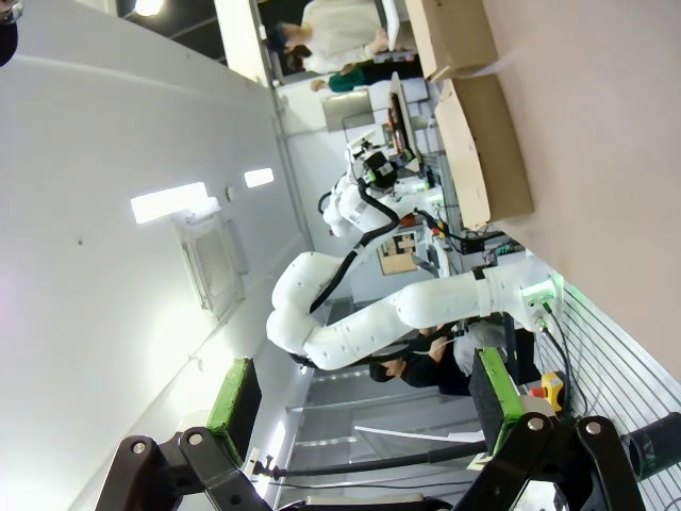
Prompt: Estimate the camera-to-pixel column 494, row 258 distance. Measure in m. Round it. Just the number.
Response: 2.6

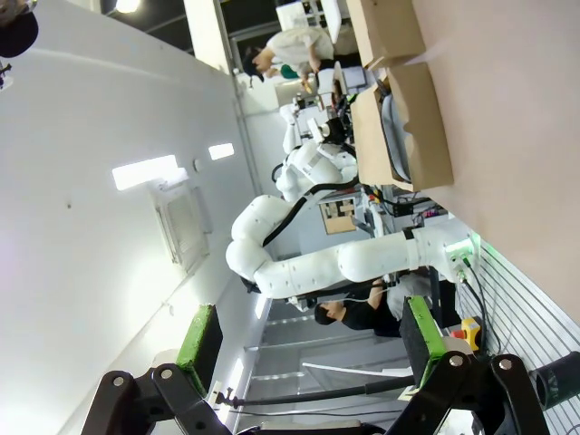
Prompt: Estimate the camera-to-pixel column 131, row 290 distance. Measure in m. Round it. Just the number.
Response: 2.1

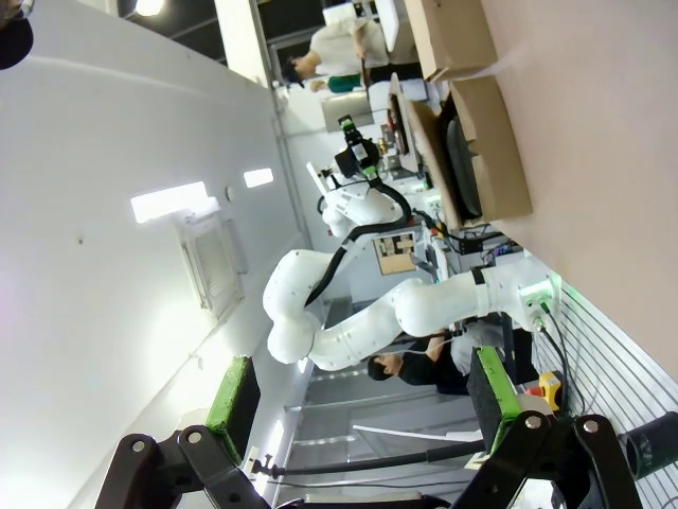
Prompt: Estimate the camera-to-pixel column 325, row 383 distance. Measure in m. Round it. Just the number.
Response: 4.4

